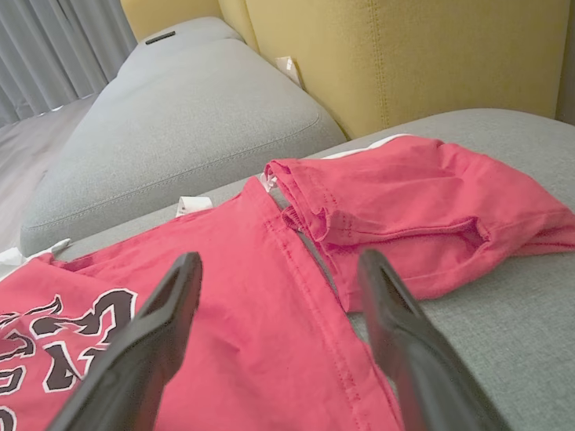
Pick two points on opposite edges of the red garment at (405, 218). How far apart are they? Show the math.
Actual span ~ 14.7 cm
Edges: (310, 238), (546, 191)
Span in pixels = sqrt((546 - 310)**2 + (238 - 191)**2) = 241 px
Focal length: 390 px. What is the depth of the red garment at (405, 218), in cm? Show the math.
Depth = focal length * actual span / span in pixels = 390 * 14.7 / 241 = 23.8 cm
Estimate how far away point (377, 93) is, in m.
0.538
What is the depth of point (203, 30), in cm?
181.5
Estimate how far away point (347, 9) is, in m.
0.506
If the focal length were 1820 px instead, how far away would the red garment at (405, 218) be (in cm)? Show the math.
Depth = focal length * actual span / span in pixels = 1820 * 14.7 / 241 = 111.0 cm
